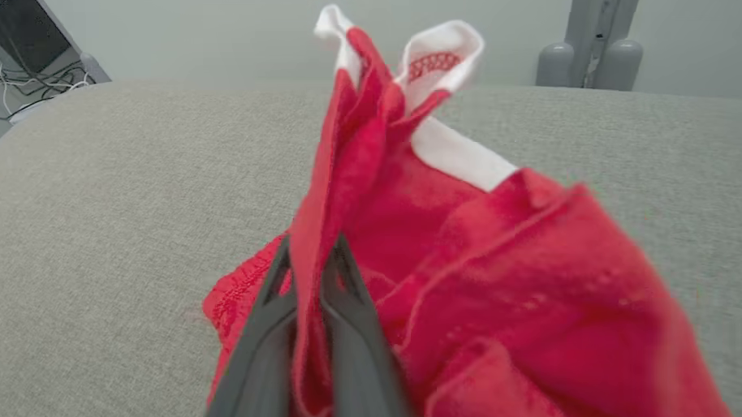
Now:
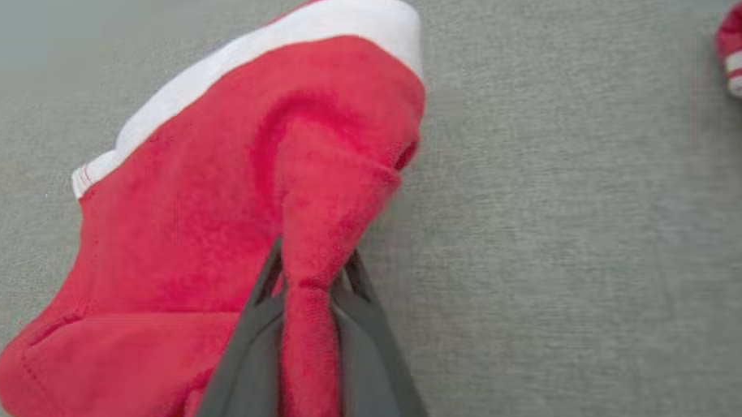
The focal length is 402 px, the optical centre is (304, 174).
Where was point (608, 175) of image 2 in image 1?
out of view
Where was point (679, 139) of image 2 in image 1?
out of view
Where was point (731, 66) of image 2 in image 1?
out of view
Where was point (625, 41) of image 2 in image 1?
out of view
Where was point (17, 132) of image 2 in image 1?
[221, 170]
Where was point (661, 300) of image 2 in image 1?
out of view
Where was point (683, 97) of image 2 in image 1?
out of view
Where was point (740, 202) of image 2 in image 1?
out of view
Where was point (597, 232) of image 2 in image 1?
out of view
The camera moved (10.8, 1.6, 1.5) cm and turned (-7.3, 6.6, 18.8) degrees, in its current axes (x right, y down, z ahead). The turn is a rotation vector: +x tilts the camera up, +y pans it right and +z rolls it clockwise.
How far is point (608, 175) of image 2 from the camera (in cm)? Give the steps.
Same point in image 1: out of view, so can't triangulate
Depth by eye ≈ 13.7 cm
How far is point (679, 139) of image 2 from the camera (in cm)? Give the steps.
Same point in image 1: out of view, so can't triangulate
Depth by eye ≈ 13.4 cm
